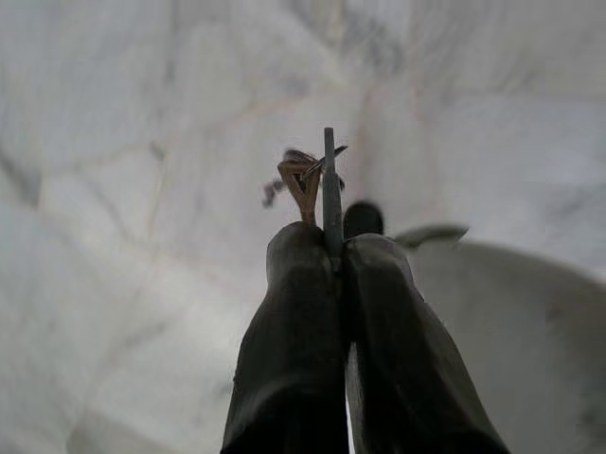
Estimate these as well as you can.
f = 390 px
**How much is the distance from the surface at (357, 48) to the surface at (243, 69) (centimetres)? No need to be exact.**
roughly 19 cm

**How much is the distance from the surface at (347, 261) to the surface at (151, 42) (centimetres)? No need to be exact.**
roughly 69 cm

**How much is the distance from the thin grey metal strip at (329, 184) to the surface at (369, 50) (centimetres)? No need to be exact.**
roughly 59 cm

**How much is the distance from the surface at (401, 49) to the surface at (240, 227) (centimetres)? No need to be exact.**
roughly 39 cm

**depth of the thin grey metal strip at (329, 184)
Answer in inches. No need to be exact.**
roughly 4 in

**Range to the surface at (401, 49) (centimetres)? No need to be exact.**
roughly 62 cm

